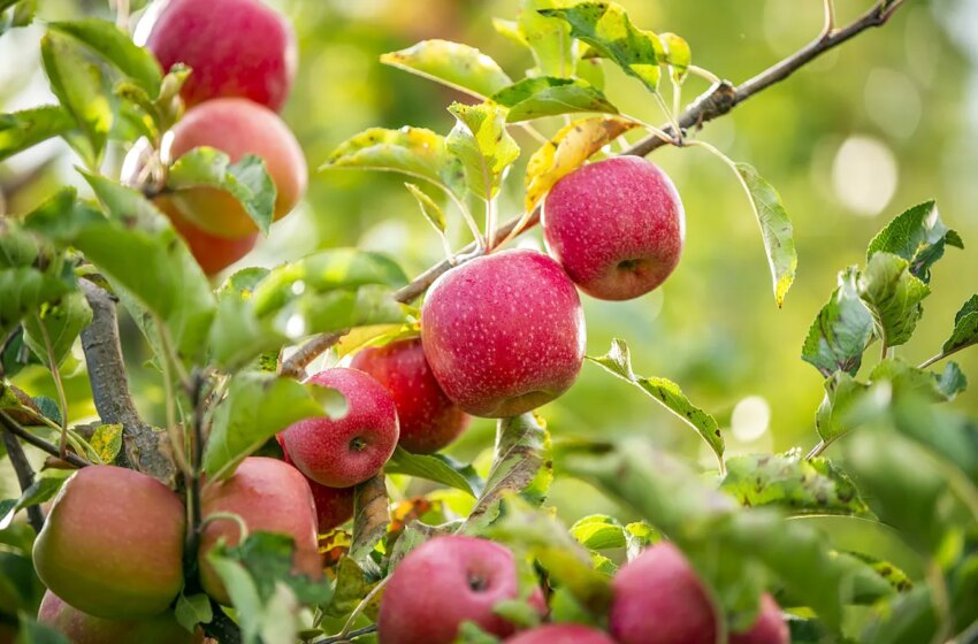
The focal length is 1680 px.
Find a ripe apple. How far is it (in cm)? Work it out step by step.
Pixel: (504, 332)
Edge pixels: (460, 406), (548, 258)
Apparent size = √((548 − 460)² + (406 − 258)²) = 172 px
True size ≈ 8.7 cm
Distance from the camera = focal length × true size / apparent size = 1680 × 8.7 / 172 = 85.0 cm
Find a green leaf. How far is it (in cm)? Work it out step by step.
Pixel: (792, 484)
Edge pixels: (726, 473), (865, 504)
Apparent size = √((865 − 726)² + (504 − 473)²) = 142 px
True size ≈ 6.0 cm
Distance from the camera = focal length × true size / apparent size = 1680 × 6.0 / 142 = 71.0 cm
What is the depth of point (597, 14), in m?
0.84
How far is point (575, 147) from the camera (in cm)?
85.7
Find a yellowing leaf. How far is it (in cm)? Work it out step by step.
Pixel: (570, 153)
Edge pixels: (526, 188), (616, 116)
Apparent size = √((616 − 526)² + (188 − 116)²) = 115 px
True size ≈ 5.9 cm
Distance from the camera = focal length × true size / apparent size = 1680 × 5.9 / 115 = 86.2 cm
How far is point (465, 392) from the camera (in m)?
0.85
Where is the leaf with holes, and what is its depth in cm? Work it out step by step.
Pixel: (664, 396)
Edge pixels: (608, 352), (723, 443)
Apparent size = √((723 − 608)² + (443 − 352)²) = 147 px
True size ≈ 7.3 cm
Distance from the camera = focal length × true size / apparent size = 1680 × 7.3 / 147 = 83.4 cm
